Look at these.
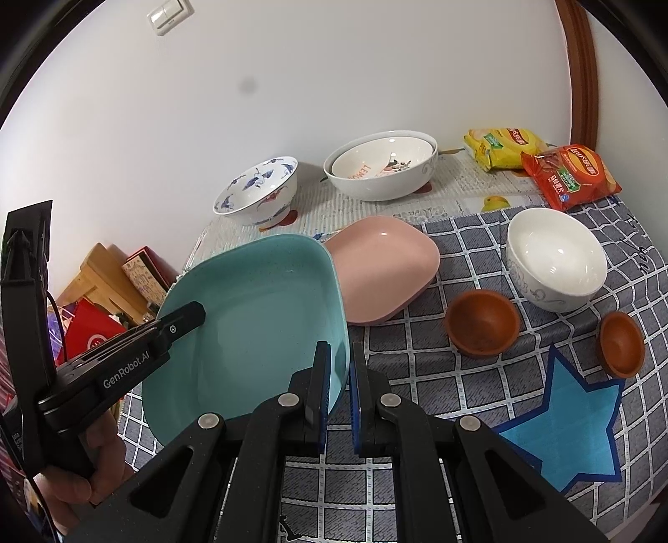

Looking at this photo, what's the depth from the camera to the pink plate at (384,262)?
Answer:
12.2 in, roughly.
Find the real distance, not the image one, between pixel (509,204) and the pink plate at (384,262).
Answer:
8.4 in
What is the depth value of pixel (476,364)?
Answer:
Close to 8.0 in.
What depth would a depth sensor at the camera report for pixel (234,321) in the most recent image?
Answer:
Estimated at 6.6 in.
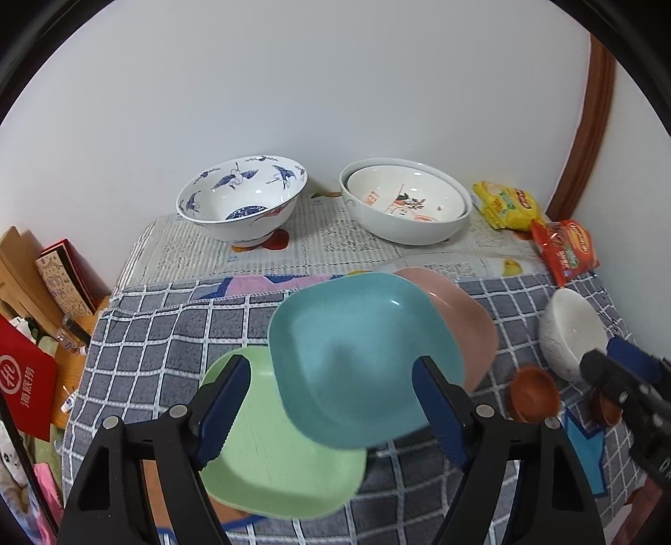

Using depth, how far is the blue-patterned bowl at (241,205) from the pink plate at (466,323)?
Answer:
About 14.0 in.
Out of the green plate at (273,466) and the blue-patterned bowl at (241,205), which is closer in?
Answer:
It's the green plate.
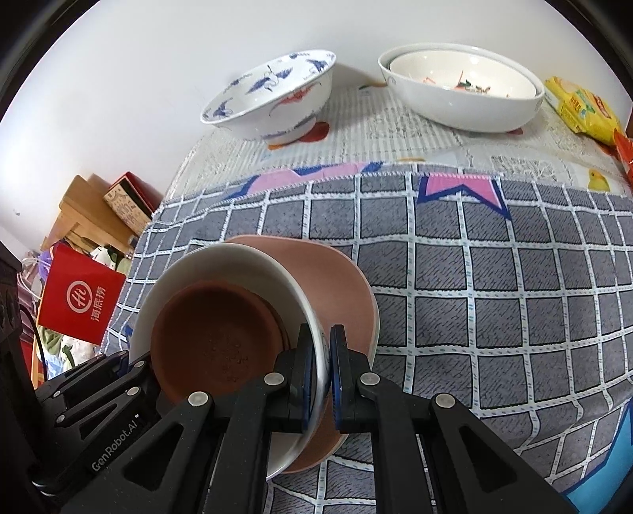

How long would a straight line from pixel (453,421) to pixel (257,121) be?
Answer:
10.5 in or so.
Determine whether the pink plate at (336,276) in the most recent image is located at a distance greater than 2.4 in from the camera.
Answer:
Yes.
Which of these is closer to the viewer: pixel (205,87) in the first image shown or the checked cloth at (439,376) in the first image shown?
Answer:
The checked cloth at (439,376) in the first image shown is the nearer one.
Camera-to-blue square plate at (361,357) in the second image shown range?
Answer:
Depth: 8.3 in.
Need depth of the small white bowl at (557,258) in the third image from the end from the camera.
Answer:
Its depth is about 8.4 in.
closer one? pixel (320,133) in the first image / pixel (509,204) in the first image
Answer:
I'd say pixel (509,204) in the first image.
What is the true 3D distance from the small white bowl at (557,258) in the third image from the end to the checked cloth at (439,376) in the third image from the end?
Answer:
Somewhere around 7.7 in.
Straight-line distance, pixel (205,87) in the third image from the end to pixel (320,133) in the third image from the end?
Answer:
That's roughly 10.8 in.
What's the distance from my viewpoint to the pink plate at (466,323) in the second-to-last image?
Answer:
It's 9.9 in away.
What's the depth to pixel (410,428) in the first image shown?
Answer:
Pixel (410,428) in the first image shown sits about 2.5 in away.
